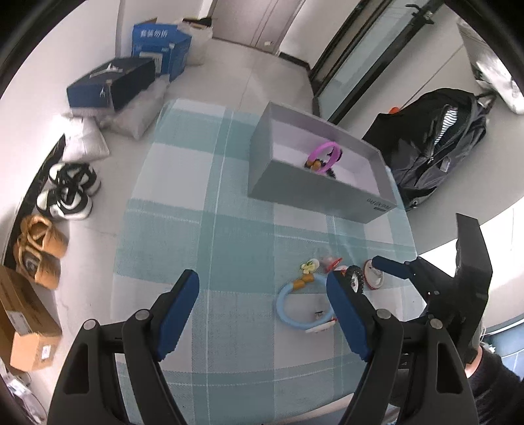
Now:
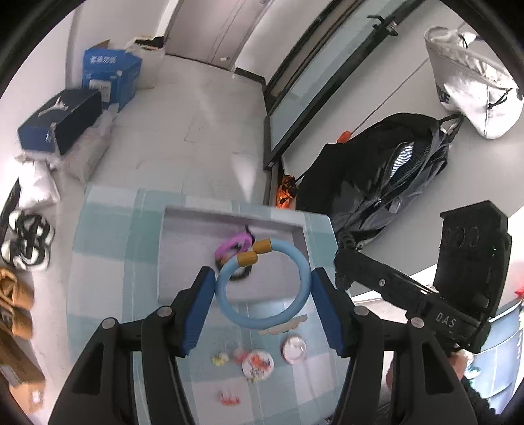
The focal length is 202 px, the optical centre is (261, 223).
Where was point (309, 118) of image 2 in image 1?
[359, 96]
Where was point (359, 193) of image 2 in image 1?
[414, 149]
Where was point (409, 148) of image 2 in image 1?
[454, 112]
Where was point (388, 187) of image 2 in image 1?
[438, 146]
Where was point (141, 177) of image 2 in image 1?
hidden
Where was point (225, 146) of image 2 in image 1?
hidden
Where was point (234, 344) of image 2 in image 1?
[325, 250]
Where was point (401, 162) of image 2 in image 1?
[448, 124]
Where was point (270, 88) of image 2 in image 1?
[315, 72]
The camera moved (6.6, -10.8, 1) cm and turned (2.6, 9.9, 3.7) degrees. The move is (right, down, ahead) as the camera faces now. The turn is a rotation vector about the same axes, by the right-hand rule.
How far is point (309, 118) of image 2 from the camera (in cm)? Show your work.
Same point in image 1: (359, 96)
Lens distortion: too large to triangulate
Estimated depth ≈ 76.5 cm
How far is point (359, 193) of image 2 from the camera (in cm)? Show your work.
Same point in image 1: (414, 149)
Lens distortion: too large to triangulate
Estimated depth ≈ 39.5 cm
